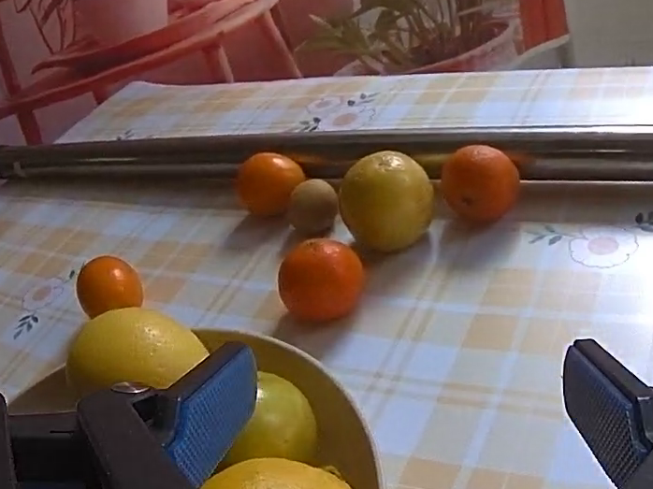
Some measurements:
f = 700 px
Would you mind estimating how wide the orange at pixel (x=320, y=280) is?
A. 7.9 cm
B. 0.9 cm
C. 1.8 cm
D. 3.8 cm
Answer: D. 3.8 cm
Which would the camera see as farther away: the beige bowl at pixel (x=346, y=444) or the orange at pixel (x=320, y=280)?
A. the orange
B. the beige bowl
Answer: A. the orange
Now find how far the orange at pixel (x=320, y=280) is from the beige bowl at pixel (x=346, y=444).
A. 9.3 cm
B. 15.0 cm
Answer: A. 9.3 cm
